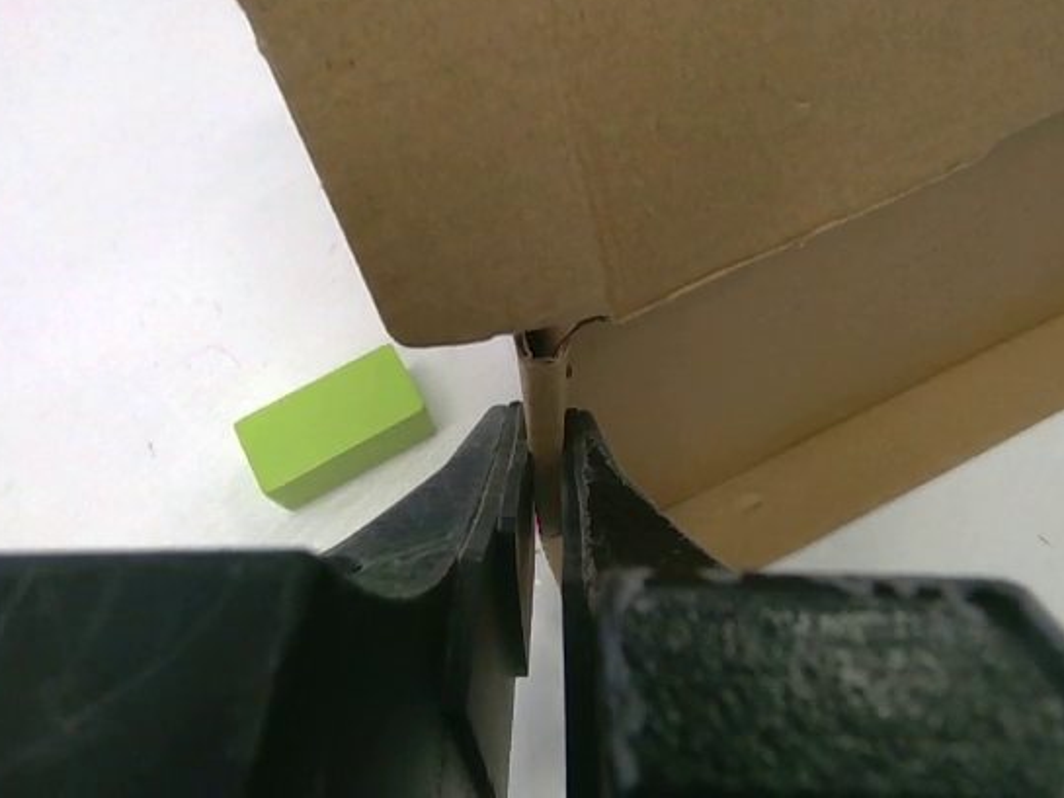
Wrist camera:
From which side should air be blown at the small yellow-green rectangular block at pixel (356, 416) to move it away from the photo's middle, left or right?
right
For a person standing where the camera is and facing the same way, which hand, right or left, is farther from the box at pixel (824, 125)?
left
